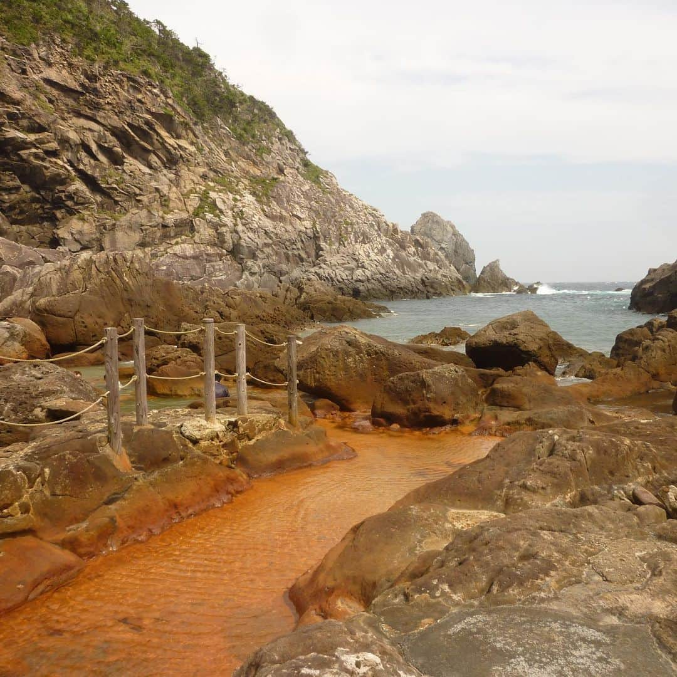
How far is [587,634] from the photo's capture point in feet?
8.64

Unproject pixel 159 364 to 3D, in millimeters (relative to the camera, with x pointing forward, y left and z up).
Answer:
(16422, 5321, -774)

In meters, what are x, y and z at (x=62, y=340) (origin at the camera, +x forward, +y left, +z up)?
(20.06, 10.01, -0.06)

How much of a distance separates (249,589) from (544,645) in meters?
3.32

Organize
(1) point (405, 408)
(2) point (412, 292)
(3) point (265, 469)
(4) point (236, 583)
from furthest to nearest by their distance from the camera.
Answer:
(2) point (412, 292), (1) point (405, 408), (3) point (265, 469), (4) point (236, 583)

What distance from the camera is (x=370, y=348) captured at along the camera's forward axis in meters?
13.1

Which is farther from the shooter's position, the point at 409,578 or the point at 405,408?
the point at 405,408

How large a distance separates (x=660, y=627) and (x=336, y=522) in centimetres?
444

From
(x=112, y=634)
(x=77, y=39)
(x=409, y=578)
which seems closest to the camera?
(x=409, y=578)

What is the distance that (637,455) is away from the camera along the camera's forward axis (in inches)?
209

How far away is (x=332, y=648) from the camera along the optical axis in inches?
97.3

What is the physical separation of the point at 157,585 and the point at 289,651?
3319 millimetres

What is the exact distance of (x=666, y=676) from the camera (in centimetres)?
235

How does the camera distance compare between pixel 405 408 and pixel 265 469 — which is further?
pixel 405 408

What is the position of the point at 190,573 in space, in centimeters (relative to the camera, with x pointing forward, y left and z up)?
(553, 148, -235)

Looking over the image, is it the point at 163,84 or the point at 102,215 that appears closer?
the point at 102,215

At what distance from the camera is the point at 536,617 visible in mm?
2816

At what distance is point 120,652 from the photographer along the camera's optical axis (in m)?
4.25

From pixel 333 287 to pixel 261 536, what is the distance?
45.1 metres

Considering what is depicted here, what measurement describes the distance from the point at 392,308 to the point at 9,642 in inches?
1780

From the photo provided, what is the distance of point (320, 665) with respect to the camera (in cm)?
233

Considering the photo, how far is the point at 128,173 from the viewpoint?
4219 centimetres

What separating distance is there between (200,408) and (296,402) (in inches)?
67.5
